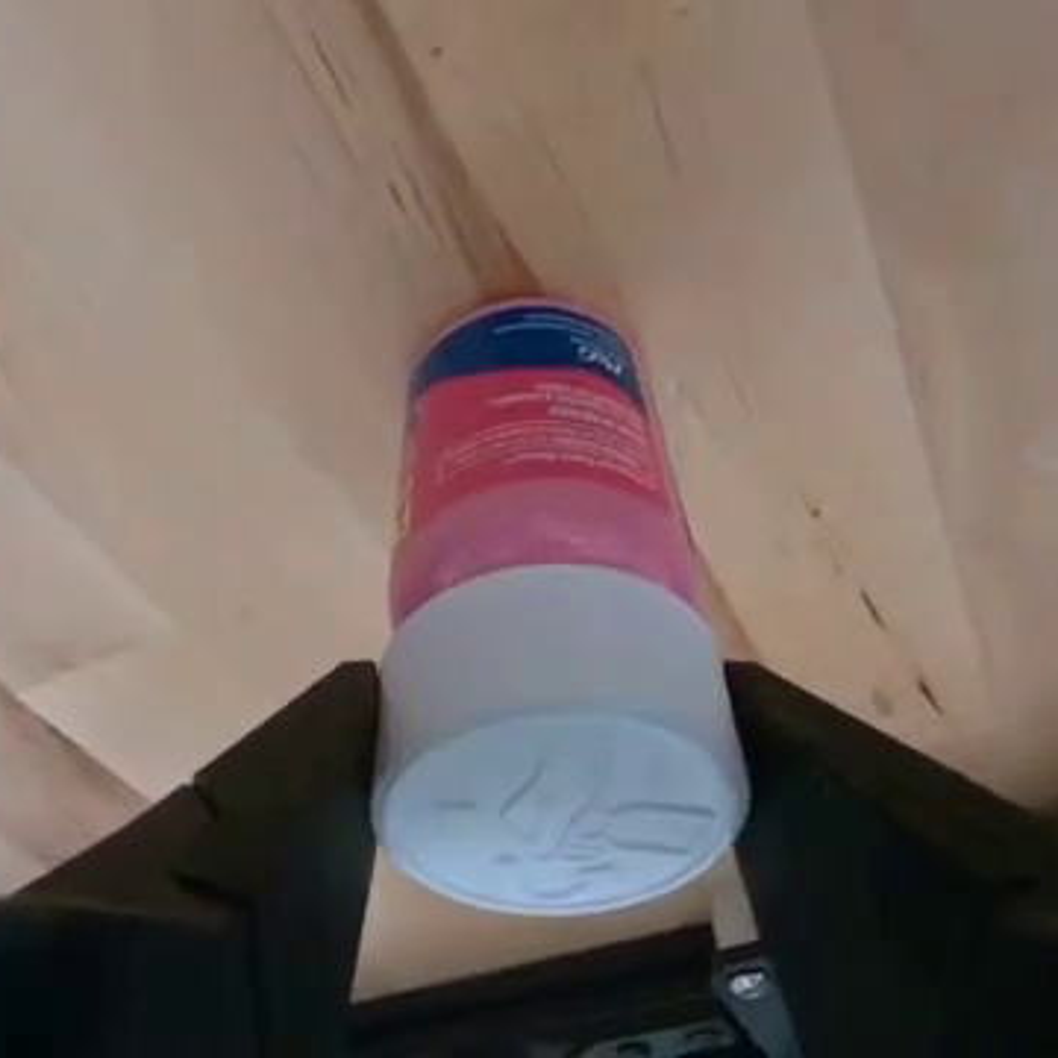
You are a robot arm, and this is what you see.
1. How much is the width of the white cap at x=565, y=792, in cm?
3.3 cm wide.
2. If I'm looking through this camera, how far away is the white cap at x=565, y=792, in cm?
It's roughly 8.7 cm from the lens.
